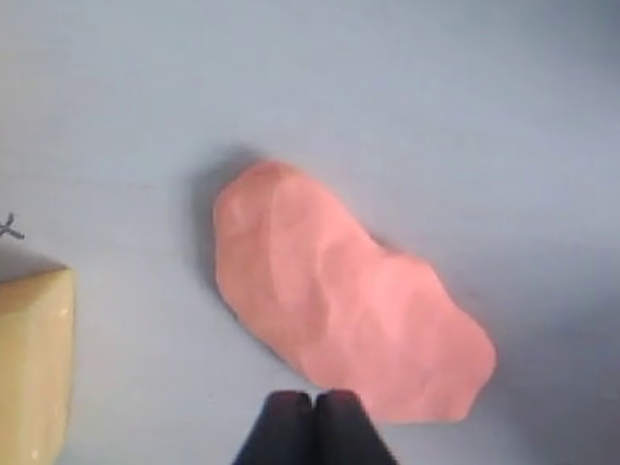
Quick one: depth of point (232, 402)?
approx. 8.1 in

Report the depth value at point (385, 193).
approx. 7.4 in

In this picture, how far from the camera is point (274, 387)?
approx. 8.0 in

How long would a straight line from point (232, 402) to point (289, 67) be?
approx. 3.4 in

Give the depth of point (457, 405) relative to the camera.
approx. 7.5 in

